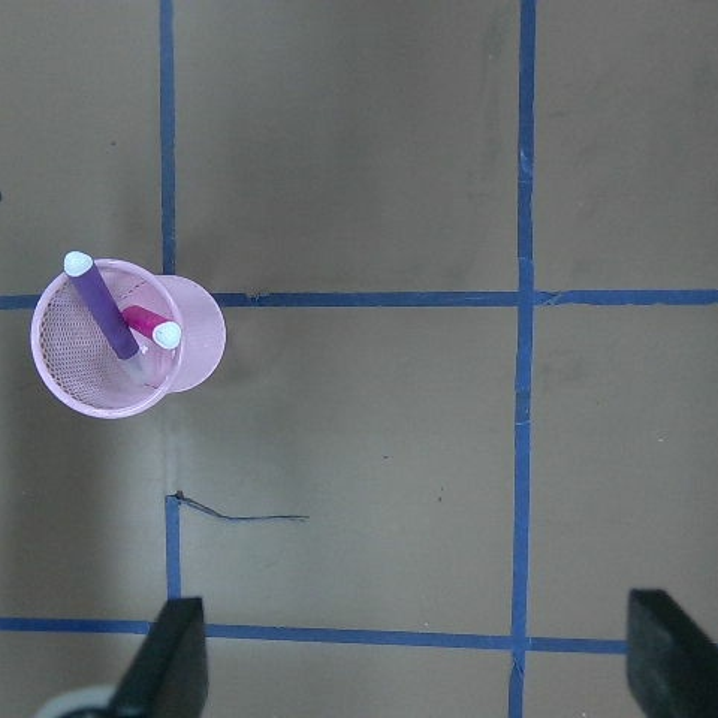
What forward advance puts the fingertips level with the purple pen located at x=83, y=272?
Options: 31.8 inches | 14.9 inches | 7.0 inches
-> 7.0 inches
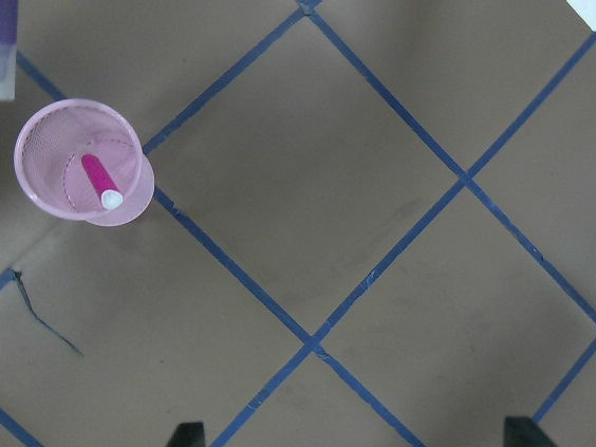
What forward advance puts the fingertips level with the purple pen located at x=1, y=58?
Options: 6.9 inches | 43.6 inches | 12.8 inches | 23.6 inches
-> 6.9 inches
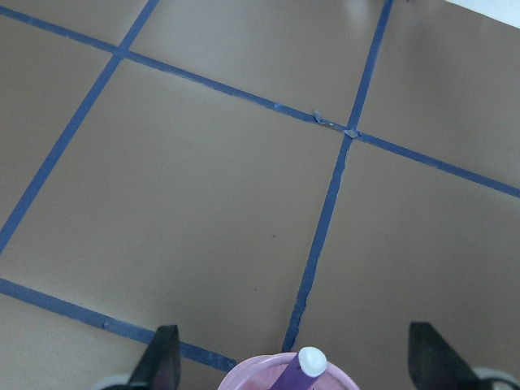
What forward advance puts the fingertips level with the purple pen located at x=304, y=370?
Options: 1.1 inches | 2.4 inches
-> 1.1 inches
